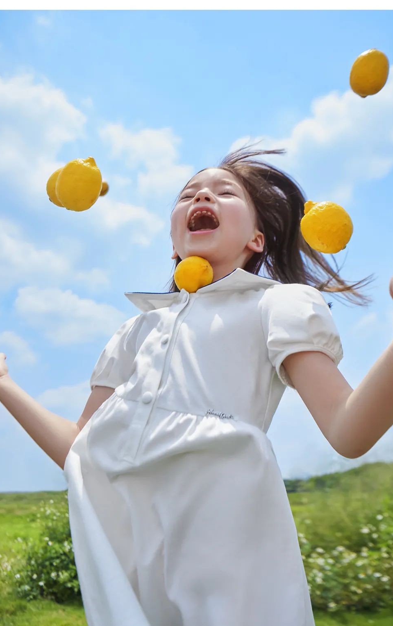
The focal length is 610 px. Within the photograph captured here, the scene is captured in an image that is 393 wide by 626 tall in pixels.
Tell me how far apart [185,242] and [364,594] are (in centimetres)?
193

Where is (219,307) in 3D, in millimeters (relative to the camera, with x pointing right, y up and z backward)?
(44, 10, -1170)

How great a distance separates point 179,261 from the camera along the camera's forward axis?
149cm

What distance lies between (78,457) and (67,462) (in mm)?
22

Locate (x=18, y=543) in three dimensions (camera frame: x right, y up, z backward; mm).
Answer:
(-880, -1137, -2982)

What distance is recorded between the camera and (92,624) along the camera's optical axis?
0.92 meters

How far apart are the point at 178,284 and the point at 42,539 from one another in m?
2.15

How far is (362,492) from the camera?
9.80 ft

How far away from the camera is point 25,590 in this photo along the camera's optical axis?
2.64 metres

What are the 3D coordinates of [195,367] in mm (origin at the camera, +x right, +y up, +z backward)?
(-2, -97, -1075)

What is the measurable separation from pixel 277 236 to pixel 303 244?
0.27 ft

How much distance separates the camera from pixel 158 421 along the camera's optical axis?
104 centimetres

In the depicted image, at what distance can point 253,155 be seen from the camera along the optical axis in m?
1.62

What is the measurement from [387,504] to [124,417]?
220cm

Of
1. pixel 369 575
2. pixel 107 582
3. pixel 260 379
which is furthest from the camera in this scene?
pixel 369 575

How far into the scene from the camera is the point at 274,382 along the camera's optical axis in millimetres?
1109

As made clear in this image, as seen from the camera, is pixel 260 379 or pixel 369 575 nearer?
pixel 260 379

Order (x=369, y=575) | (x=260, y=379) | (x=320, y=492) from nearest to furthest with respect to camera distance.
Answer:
(x=260, y=379) < (x=369, y=575) < (x=320, y=492)

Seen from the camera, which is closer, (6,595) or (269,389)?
(269,389)

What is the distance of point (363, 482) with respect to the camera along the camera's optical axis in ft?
9.89

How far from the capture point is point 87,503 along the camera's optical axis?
1.03m

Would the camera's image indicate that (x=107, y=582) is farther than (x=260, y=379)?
No

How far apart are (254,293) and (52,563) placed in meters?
2.11
